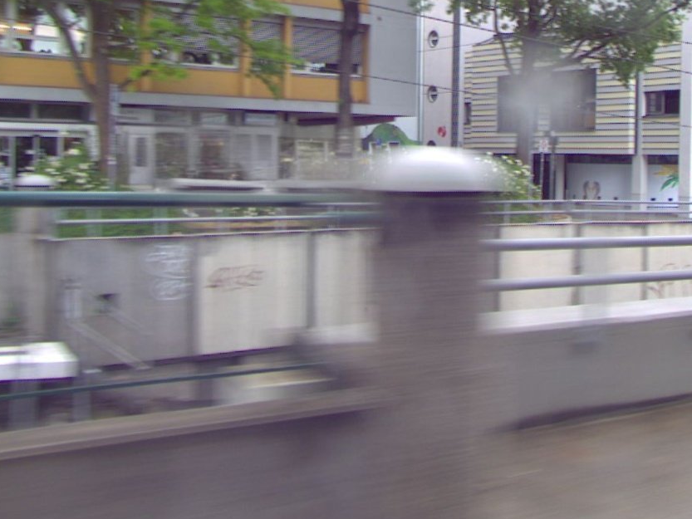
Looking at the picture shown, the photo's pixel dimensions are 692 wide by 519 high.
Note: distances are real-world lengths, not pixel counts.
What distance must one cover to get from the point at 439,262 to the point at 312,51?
29172 mm

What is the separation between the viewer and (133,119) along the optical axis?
28135 millimetres

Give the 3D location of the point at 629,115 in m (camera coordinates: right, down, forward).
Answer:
(13.53, -6.58, 37.97)

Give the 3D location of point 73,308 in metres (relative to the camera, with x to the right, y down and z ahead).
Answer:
(-3.70, 0.62, 11.45)

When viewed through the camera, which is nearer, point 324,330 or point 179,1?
point 324,330

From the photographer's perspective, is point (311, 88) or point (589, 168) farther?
point (589, 168)

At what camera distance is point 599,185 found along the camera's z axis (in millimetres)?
40722

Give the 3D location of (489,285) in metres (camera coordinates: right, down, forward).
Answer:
(0.48, 0.08, 2.72)

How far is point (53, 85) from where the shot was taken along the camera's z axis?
25858mm

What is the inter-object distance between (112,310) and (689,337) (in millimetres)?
7852

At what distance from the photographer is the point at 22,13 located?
3169 centimetres

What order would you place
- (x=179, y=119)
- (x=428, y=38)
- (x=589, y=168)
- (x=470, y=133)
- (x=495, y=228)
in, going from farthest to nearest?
1. (x=428, y=38)
2. (x=470, y=133)
3. (x=589, y=168)
4. (x=179, y=119)
5. (x=495, y=228)

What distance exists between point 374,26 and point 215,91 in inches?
275

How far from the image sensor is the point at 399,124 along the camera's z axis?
53266 mm

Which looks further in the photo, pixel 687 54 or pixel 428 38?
pixel 428 38

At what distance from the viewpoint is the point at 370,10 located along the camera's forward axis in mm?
31215

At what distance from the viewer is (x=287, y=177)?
103 ft

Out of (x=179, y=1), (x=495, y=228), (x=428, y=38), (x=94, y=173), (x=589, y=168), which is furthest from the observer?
(x=428, y=38)

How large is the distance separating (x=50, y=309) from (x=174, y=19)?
13.6 metres

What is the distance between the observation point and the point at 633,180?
38.7m

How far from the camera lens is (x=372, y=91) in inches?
1245

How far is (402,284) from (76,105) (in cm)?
2671

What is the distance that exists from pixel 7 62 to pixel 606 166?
27.9 metres
